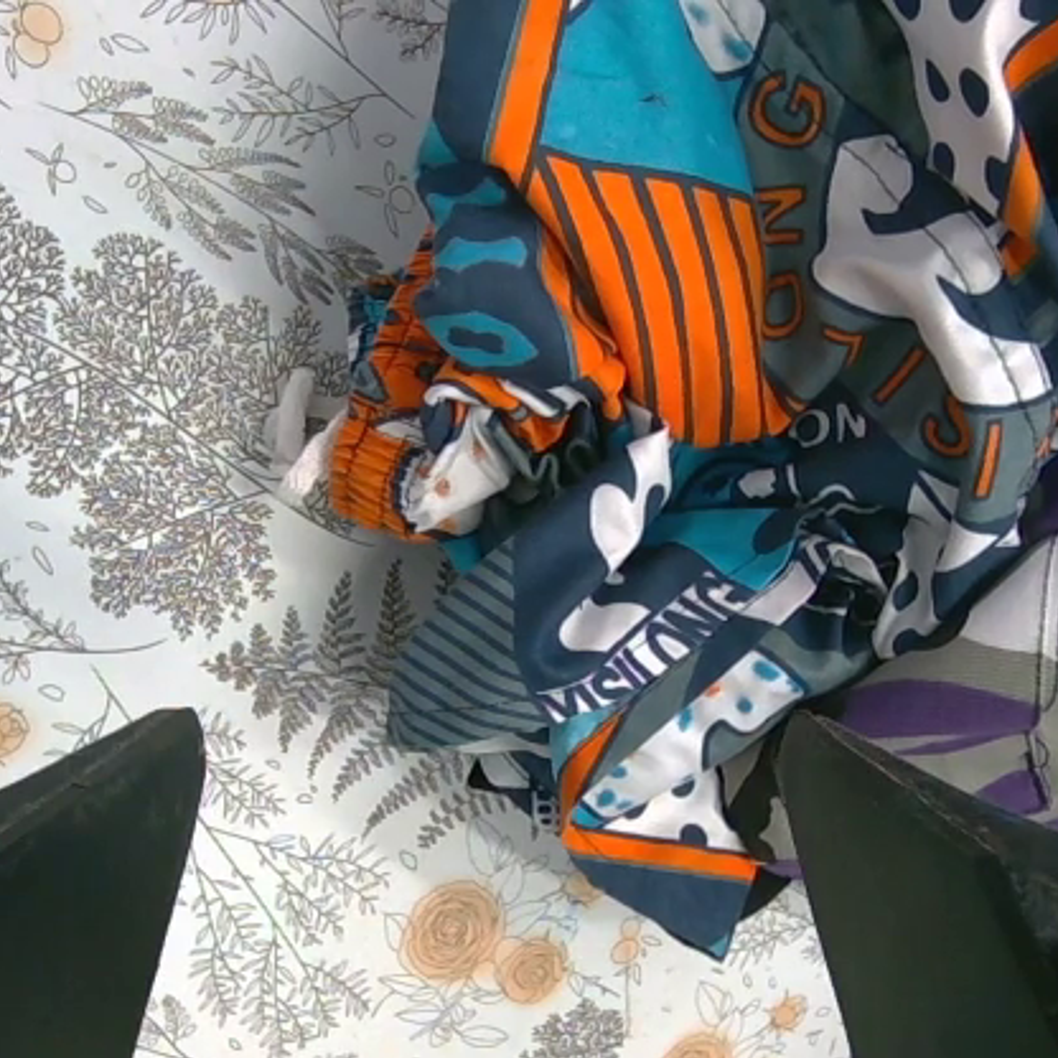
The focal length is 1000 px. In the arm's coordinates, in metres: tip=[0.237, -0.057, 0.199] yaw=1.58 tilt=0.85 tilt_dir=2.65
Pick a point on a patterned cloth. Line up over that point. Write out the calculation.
Patterned cloth: at (779, 286)
Going straight down, the gripper lands at: (217, 592)
Error right in the picture ≈ 0.133 m
Error up in the picture ≈ 0.089 m
Picture right, in the arm's axes = (cos(yaw), sin(yaw)) = (cos(1.58), sin(1.58)) = (-0.009, 1.000)
Picture up, in the arm's axes = (-sin(yaw), cos(yaw)) = (-1.000, -0.009)
Move = error right · picture right + error up · picture up = 0.133 · (-0.009, 1.000) + 0.089 · (-1.000, -0.009) = (-0.090, 0.132) m
Target = tip + move = (0.237, -0.057) + (-0.090, 0.132) = (0.147, 0.075) m
Length of the move = √((-0.090)² + 0.132²) = 0.160 m
Already lined up (within 0.02 m)? 0.160 ≥ 0.02, so no
